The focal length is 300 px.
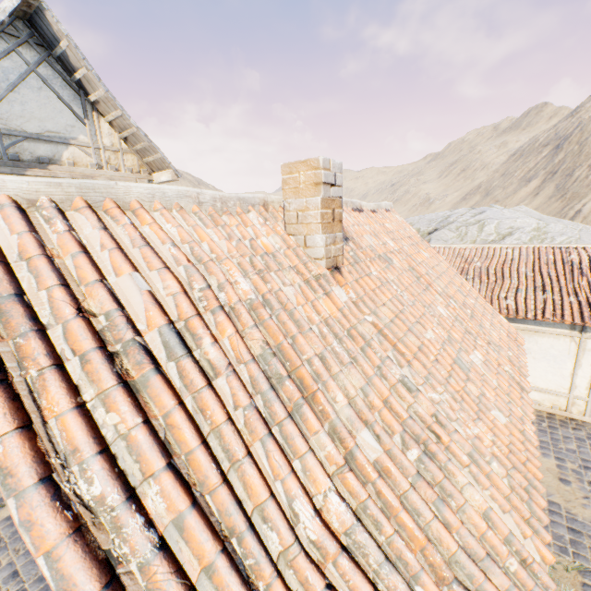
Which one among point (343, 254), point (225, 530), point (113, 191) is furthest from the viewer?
point (343, 254)

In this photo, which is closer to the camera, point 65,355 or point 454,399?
point 65,355

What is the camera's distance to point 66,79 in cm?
636

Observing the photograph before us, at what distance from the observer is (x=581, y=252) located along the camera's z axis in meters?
9.30

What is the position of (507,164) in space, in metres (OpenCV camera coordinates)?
(47.65, -29.38, 66.44)

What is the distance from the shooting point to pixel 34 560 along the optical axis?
534 cm

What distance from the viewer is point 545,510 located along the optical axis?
5.81 m

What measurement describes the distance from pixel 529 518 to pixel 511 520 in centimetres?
28

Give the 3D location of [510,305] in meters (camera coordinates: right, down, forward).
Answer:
(5.87, 0.27, 8.08)

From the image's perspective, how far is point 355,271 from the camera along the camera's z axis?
12.4 ft

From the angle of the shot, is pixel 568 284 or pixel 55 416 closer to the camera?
pixel 55 416

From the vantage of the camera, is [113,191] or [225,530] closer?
[225,530]

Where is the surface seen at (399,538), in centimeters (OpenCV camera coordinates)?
(61, 142, 172)

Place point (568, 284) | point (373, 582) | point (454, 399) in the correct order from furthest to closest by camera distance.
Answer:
point (568, 284) → point (454, 399) → point (373, 582)

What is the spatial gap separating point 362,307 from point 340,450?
5.45 ft

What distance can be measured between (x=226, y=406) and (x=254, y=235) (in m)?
1.87

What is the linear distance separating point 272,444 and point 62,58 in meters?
8.66

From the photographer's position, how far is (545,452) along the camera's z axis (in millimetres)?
7176

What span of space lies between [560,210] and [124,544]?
1971 inches

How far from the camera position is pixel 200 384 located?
5.41ft

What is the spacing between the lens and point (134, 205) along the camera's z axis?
2.29m

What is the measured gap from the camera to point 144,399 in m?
1.50

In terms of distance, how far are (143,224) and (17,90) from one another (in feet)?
21.4
